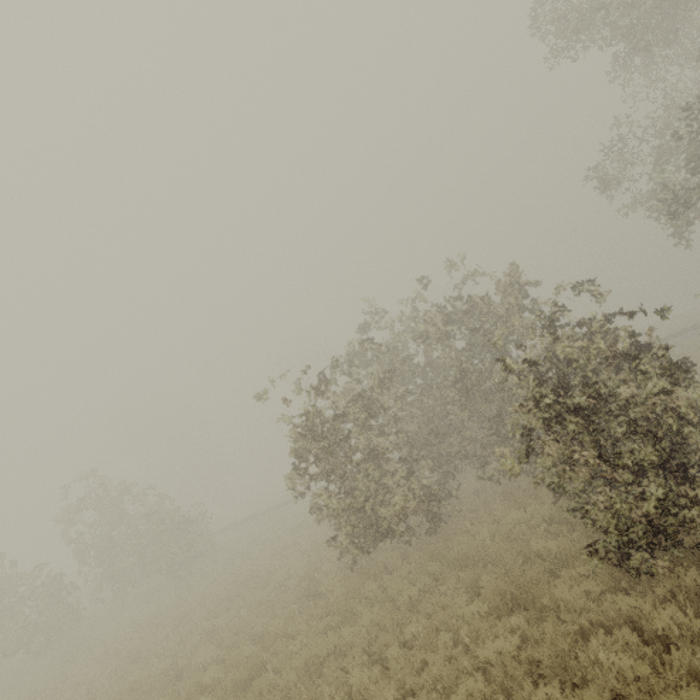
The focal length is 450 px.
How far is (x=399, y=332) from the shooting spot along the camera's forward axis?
611 inches

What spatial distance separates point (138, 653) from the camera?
14.5 m

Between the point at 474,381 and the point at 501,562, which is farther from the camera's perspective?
the point at 474,381

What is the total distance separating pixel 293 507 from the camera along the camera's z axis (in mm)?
31801

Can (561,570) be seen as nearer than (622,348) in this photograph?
No

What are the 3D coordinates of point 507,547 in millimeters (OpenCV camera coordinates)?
(3425, 4289, 9921)

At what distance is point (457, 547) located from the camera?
11.0 metres

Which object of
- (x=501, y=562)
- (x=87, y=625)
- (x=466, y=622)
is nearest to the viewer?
(x=466, y=622)

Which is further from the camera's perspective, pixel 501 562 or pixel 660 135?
pixel 660 135

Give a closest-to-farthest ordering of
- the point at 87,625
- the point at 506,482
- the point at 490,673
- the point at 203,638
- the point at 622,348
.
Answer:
the point at 490,673 → the point at 622,348 → the point at 203,638 → the point at 506,482 → the point at 87,625

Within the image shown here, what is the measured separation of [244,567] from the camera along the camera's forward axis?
19449 millimetres

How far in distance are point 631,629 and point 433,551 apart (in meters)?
5.86

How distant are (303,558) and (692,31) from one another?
77.2ft

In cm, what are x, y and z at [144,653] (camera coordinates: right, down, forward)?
(-626, 923, 1396)

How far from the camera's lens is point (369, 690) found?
7547 millimetres

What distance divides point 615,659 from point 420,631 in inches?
140

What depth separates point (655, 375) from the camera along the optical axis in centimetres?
648

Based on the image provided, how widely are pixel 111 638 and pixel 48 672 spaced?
2.52 metres

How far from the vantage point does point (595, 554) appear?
6.38 m

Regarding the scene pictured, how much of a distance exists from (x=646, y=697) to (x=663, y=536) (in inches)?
96.1
